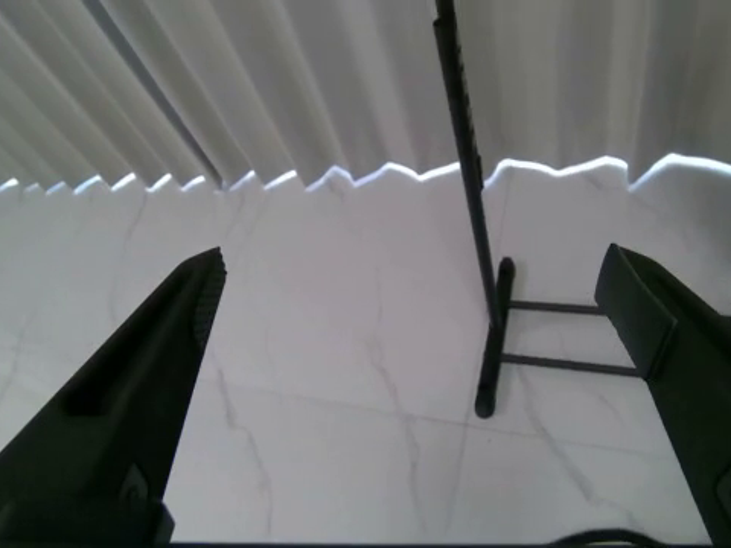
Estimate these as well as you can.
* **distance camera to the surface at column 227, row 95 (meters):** 1.50
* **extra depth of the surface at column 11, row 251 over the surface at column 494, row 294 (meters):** 0.90
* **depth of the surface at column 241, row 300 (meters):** 1.44
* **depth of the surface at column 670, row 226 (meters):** 1.19
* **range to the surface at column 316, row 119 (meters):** 1.58
